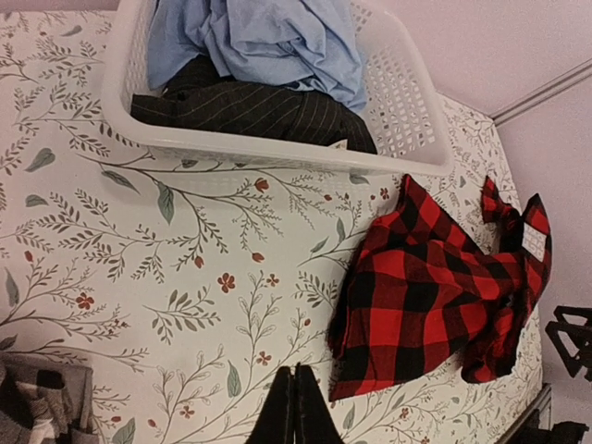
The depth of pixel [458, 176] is 507 millimeters.
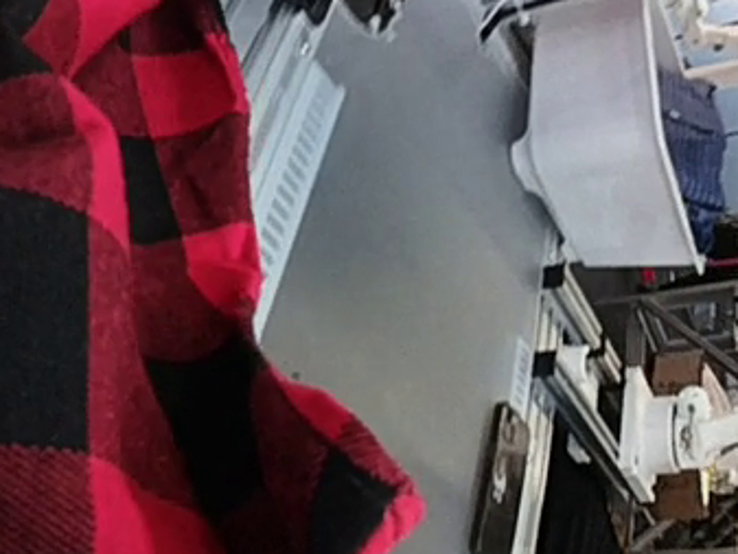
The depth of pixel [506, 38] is 842 millimeters.
